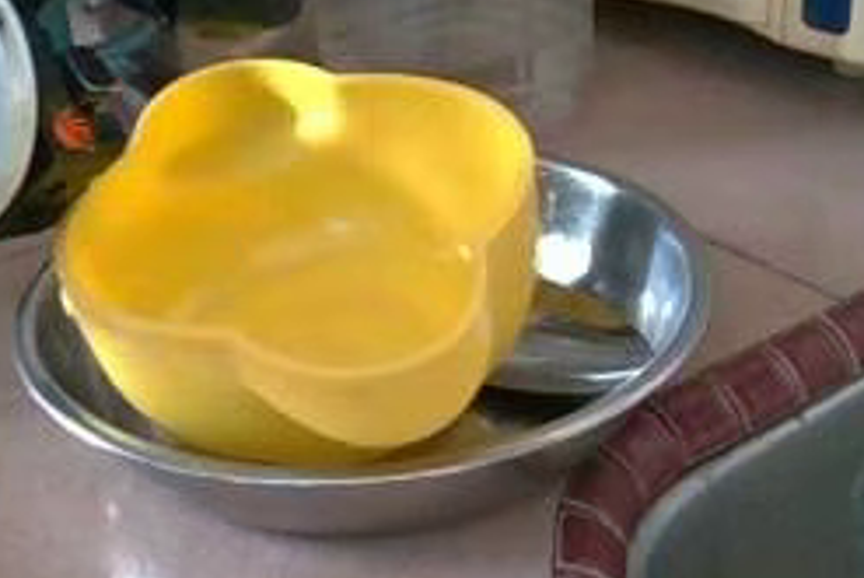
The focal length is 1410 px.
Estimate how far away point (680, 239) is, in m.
0.34
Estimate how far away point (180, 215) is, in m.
0.35
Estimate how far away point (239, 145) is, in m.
0.36
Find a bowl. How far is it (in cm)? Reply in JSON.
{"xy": [299, 260], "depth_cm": 35.4}
